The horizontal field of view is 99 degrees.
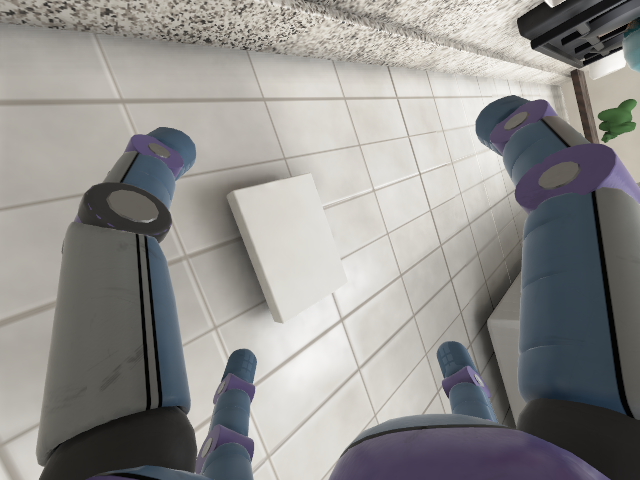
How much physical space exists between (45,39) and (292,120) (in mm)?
232

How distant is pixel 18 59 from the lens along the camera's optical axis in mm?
208

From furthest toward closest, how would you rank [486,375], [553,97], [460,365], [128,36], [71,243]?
1. [553,97]
2. [486,375]
3. [128,36]
4. [460,365]
5. [71,243]

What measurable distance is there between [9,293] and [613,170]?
314mm

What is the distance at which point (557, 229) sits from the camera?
0.06 meters

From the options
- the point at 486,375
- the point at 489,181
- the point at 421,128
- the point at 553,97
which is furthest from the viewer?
the point at 553,97

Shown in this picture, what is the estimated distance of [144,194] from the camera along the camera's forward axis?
0.09 metres

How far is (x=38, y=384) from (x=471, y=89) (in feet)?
3.23

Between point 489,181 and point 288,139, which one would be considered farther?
point 489,181

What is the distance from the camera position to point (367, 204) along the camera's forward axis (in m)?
0.43

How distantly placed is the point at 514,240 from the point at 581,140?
0.91 meters

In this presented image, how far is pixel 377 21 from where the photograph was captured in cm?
38.8

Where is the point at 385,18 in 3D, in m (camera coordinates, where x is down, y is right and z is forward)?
(-0.316, 0.093, 0.391)

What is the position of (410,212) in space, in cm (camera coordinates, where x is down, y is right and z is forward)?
(-5.1, 16.6, 50.4)

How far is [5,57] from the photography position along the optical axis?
0.20 metres

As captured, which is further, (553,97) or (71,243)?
(553,97)

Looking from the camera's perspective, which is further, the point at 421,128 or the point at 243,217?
the point at 421,128

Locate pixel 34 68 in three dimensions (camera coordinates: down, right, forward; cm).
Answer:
(-13.3, -22.2, 21.3)

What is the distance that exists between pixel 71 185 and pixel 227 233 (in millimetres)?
128

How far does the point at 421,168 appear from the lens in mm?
546

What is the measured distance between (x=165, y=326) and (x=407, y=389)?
47.0 centimetres

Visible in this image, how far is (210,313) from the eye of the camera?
0.27 meters

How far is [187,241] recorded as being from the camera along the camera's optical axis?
26.5cm
